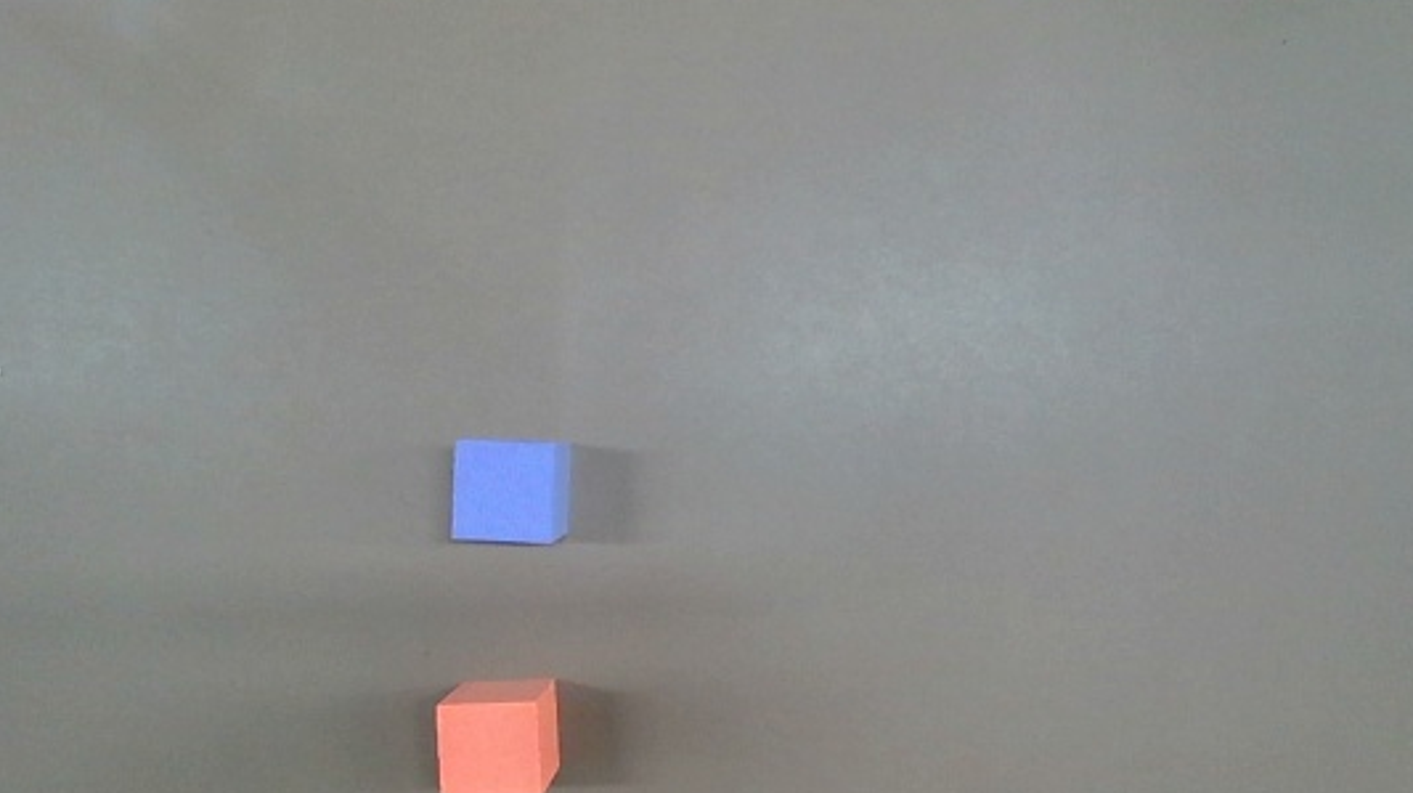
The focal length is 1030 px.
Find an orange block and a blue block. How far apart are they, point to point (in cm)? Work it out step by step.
Orange block: pixel (497, 728), depth ≈ 62.5 cm
Blue block: pixel (507, 484), depth ≈ 61.9 cm
Offset across the image ≈ 14.9 cm
Depth offset = 62.5 - 61.9 = 0.6 cm
Straight-line distance = √(offset across the image² + depth offset²) = √(14.9² + 0.6²) = 14.9 cm
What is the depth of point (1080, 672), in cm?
68.3
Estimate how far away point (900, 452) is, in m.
0.675
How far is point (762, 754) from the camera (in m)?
0.687
